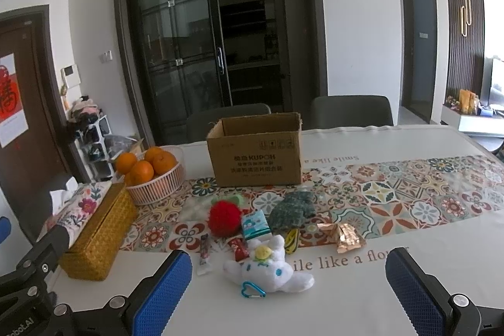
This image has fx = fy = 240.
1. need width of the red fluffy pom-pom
roughly 6.9 cm
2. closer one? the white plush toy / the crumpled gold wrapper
the white plush toy
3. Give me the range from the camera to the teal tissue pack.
roughly 46.9 cm
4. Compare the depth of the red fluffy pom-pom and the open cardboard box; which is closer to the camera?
the red fluffy pom-pom
